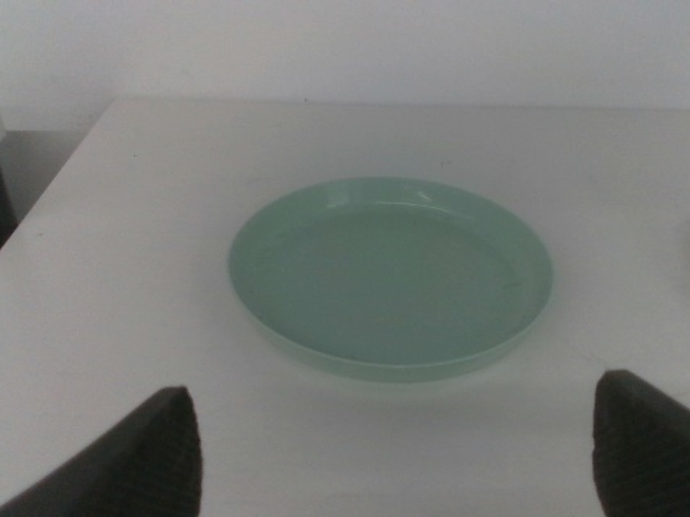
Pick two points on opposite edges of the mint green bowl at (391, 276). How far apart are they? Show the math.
Actual span ≈ 17.7 cm
Edges: (254, 217), (526, 325)
Apparent span = √((526 − 254)² + (325 − 217)²) = 293 px
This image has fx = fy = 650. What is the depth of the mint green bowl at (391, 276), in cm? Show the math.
Distance from the camera = focal length × actual span ÷ apparent span = 650 × 17.7 ÷ 293 = 39.3 cm
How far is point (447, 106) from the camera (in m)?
0.615
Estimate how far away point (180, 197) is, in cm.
45.5
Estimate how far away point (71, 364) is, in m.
0.315
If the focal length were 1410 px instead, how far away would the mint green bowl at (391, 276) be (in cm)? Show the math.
Distance from the camera = focal length × actual span ÷ apparent span = 1410 × 17.7 ÷ 293 = 85.2 cm
